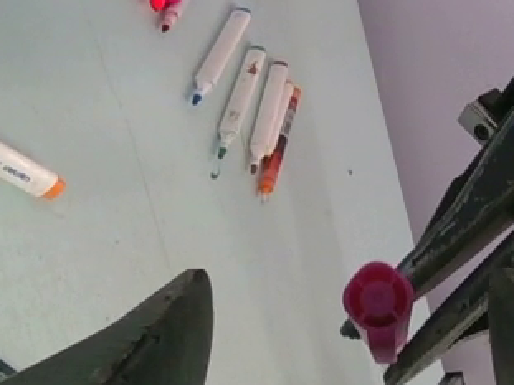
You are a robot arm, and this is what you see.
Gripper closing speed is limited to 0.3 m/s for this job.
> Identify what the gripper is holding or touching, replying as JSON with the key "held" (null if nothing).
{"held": "dark pink cylindrical object"}
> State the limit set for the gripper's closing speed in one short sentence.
The gripper's closing speed is limited to 0.3 m/s.
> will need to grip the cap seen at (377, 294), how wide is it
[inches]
0.7
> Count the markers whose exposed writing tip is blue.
One marker
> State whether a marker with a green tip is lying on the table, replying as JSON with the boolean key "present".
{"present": true}
